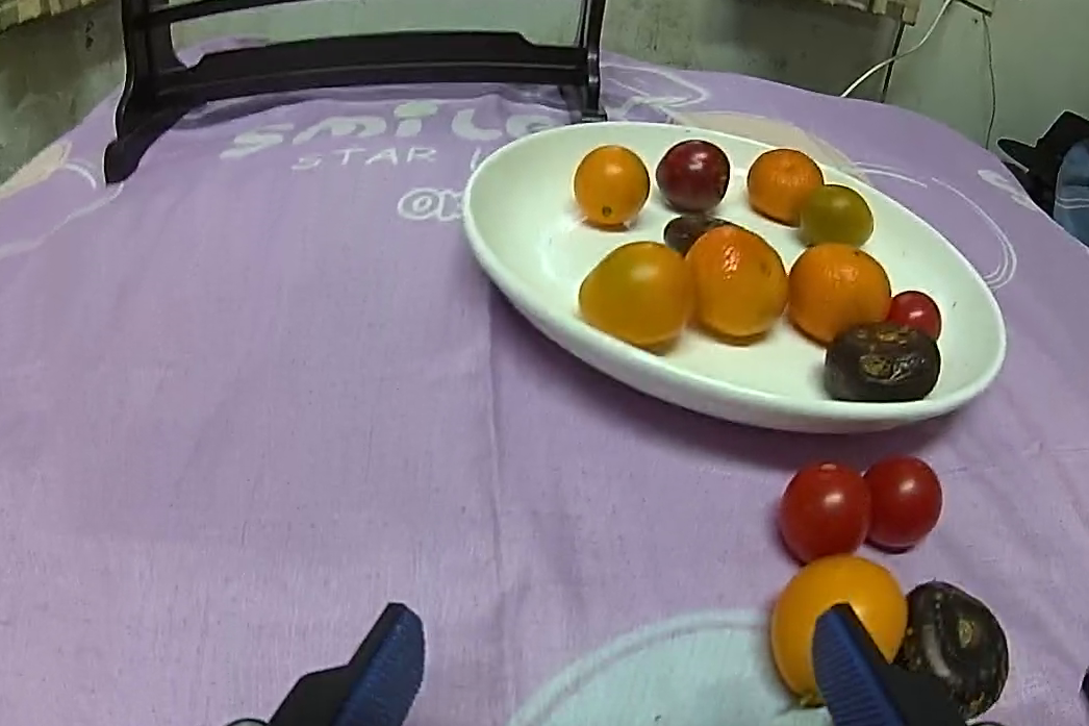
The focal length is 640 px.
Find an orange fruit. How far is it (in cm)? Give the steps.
Location: (739, 277)
Edges: (728, 224), (748, 338)
Size in pixels = √((748 − 728)² + (338 − 224)²) = 116 px
Physical size ≈ 4.6 cm
Depth = focal length × physical size ÷ size in pixels = 640 × 4.6 ÷ 116 = 25.4 cm
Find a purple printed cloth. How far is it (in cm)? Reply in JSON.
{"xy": [144, 446], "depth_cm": 17.5}
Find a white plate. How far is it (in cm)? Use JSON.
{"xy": [525, 230], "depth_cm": 27.9}
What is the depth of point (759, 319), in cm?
23.9
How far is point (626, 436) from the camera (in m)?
0.214
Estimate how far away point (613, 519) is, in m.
0.190
